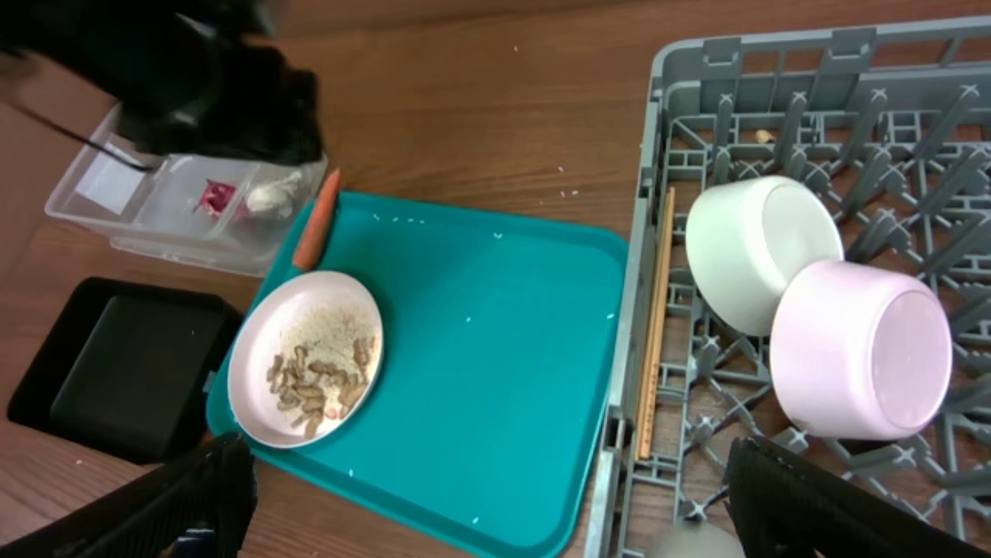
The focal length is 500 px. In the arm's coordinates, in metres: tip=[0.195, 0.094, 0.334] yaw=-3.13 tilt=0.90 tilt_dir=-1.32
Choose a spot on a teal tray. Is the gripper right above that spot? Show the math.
Teal tray: at (462, 450)
Spot straight below the gripper: (607, 495)
Offset right in the image ≈ -0.130 m
Offset up in the image ≈ 0.041 m
Image right, in the arm's axes = (cos(yaw), sin(yaw)) = (cos(-3.13), sin(-3.13)) = (-1.000, -0.012)
Image up, in the arm's axes = (-sin(yaw), cos(yaw)) = (0.012, -1.000)
Move = offset right · image right + offset up · image up = -0.130 · (-1.000, -0.012) + 0.041 · (0.012, -1.000) = (0.130, -0.039) m
Target = tip + move = (0.195, 0.094) + (0.130, -0.039) = (0.325, 0.055) m
Length of the move = √(0.130² + (-0.039)²) = 0.136 m
Lined up (within 0.02 m)? 0.136 ≥ 0.02, so no
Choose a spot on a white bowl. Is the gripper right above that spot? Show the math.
White bowl: at (762, 231)
Spot straight below the gripper: (607, 495)
Offset right in the image ≈ 0.117 m
Offset up in the image ≈ 0.156 m
Image right, in the arm's axes = (cos(yaw), sin(yaw)) = (cos(-3.13), sin(-3.13)) = (-1.000, -0.012)
Image up, in the arm's axes = (-sin(yaw), cos(yaw)) = (0.012, -1.000)
Move = offset right · image right + offset up · image up = 0.117 · (-1.000, -0.012) + 0.156 · (0.012, -1.000) = (-0.115, -0.157) m
Target = tip + move = (0.195, 0.094) + (-0.115, -0.157) = (0.080, -0.063) m
Length of the move = √((-0.115)² + (-0.157)²) = 0.195 m
Lined up (within 0.02 m)? 0.195 ≥ 0.02, so no
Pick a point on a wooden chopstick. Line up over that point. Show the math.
Wooden chopstick: at (661, 268)
Spot straight below the gripper: (607, 495)
Offset right in the image ≈ 0.058 m
Offset up in the image ≈ 0.184 m
Image right, in the arm's axes = (cos(yaw), sin(yaw)) = (cos(-3.13), sin(-3.13)) = (-1.000, -0.012)
Image up, in the arm's axes = (-sin(yaw), cos(yaw)) = (0.012, -1.000)
Move = offset right · image right + offset up · image up = 0.058 · (-1.000, -0.012) + 0.184 · (0.012, -1.000) = (-0.056, -0.185) m
Target = tip + move = (0.195, 0.094) + (-0.056, -0.185) = (0.139, -0.091) m
Length of the move = √((-0.056)² + (-0.185)²) = 0.193 m
Already lined up (within 0.02 m)? 0.193 ≥ 0.02, so no
